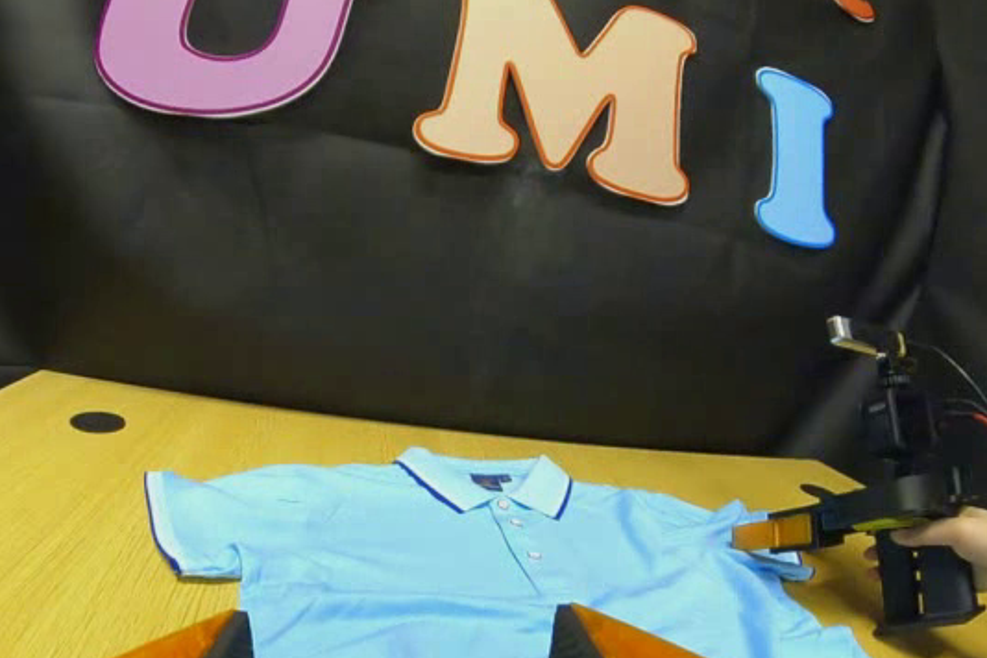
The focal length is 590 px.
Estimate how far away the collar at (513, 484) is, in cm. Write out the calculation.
Real size: about 13.9 cm
Edge pixels: (413, 477), (570, 489)
Apparent size = sqrt((570 - 413)^2 + (489 - 477)^2) = 157 px
Depth = focal length * real size / apparent size = 590 * 13.9 / 157 = 52.2 cm
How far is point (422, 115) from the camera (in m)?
0.551
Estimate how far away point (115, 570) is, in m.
0.288
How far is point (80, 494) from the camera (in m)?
0.360
